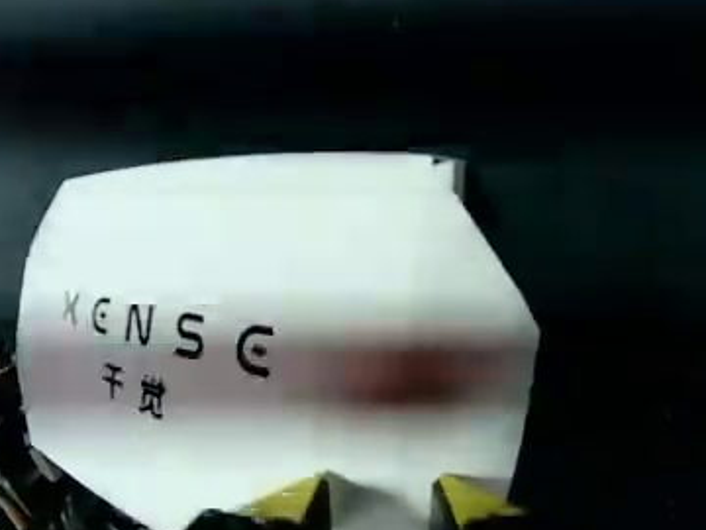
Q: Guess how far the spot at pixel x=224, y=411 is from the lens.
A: 0.115 metres
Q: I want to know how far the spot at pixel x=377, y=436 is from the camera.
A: 0.102 metres
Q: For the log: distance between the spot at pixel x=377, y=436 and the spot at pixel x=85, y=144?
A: 0.255 metres
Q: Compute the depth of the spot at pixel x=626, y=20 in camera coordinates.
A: 0.106 metres
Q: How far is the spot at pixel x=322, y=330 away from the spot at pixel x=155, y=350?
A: 0.062 metres
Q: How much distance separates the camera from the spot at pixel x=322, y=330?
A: 0.109 metres
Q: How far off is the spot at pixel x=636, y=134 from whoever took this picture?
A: 0.117 metres
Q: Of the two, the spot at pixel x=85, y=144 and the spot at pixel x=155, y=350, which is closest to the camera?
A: the spot at pixel x=155, y=350
